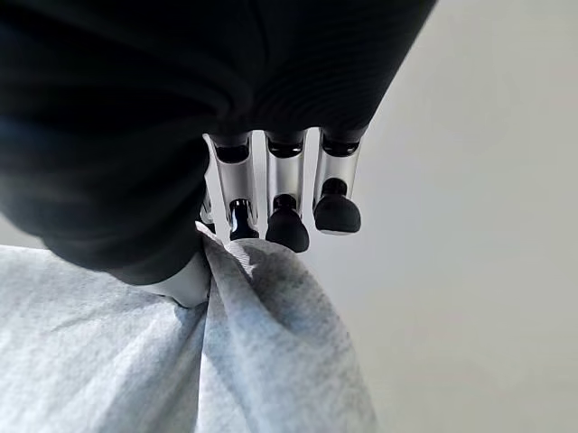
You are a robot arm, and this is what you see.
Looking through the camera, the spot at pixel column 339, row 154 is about 13 centimetres away.
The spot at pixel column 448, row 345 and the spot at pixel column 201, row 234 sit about 49 centimetres from each other.
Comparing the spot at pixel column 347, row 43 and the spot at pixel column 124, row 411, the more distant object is the spot at pixel column 124, row 411.
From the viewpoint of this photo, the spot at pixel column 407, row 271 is 46 centimetres away.
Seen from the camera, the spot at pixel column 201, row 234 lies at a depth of 11 centimetres.
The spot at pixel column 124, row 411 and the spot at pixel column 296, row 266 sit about 9 centimetres from each other.
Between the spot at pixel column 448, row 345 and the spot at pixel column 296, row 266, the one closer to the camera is the spot at pixel column 296, row 266.
